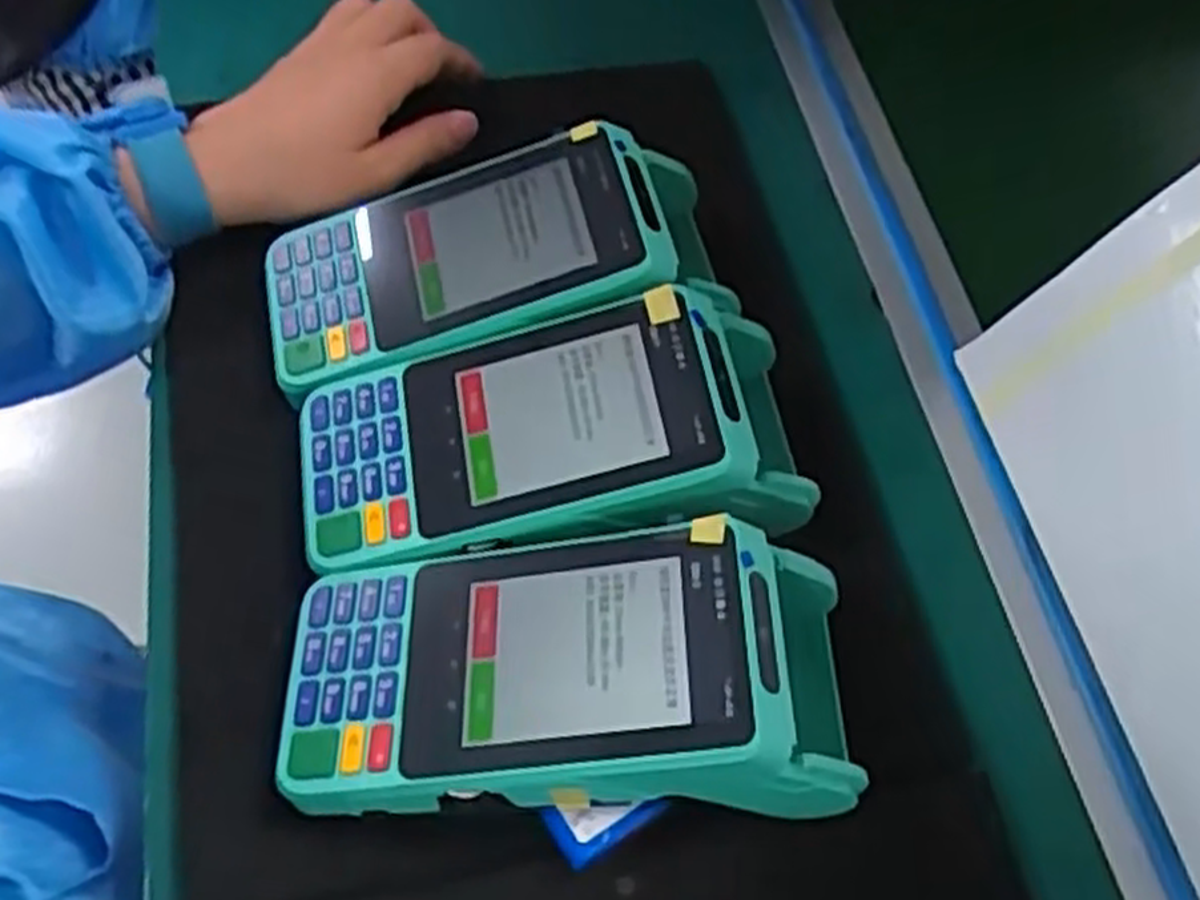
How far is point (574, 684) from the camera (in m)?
0.291
